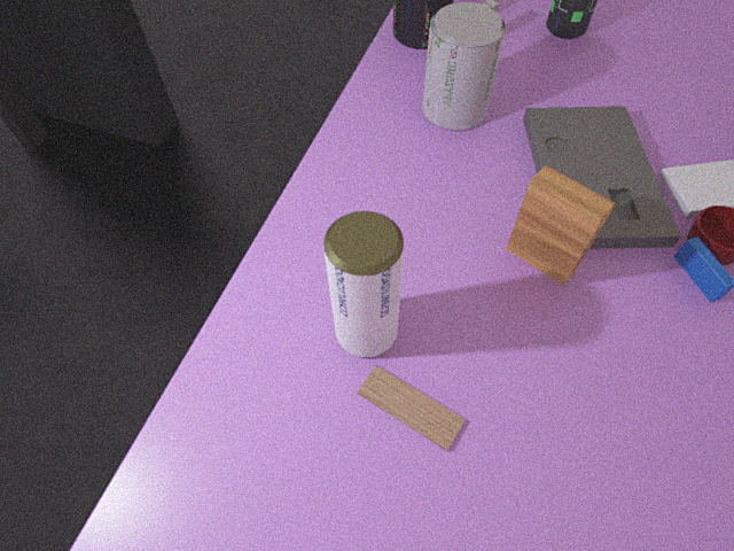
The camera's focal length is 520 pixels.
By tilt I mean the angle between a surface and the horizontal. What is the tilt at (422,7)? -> 90°
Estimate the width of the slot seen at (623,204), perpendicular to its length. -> 2 cm
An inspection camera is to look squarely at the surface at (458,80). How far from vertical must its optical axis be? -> 90°
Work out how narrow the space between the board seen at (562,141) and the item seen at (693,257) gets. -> 1 cm
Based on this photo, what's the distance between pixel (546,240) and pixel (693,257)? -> 14 cm
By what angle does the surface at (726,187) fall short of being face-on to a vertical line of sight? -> 0°
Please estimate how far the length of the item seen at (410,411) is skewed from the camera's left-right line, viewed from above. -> 34°
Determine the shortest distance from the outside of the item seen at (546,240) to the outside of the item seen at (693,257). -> 9 cm
